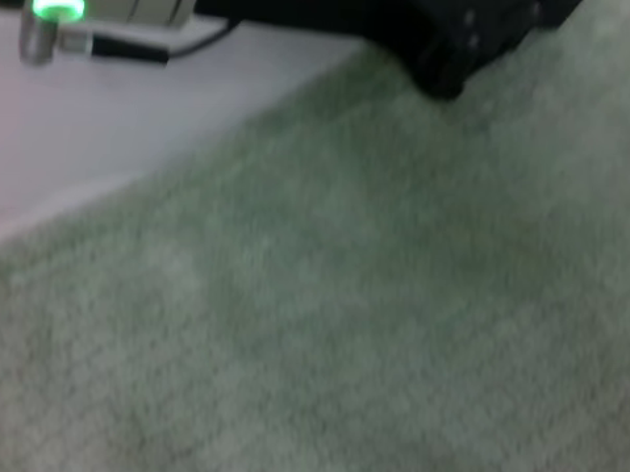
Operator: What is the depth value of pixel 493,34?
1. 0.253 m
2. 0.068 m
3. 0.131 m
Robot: 1. 0.253 m
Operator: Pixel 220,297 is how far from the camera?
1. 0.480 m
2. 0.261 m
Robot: 2. 0.261 m
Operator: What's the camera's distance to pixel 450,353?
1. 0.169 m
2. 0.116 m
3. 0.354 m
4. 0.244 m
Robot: 4. 0.244 m
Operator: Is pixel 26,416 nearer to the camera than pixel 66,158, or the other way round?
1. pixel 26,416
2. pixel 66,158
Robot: 1. pixel 26,416
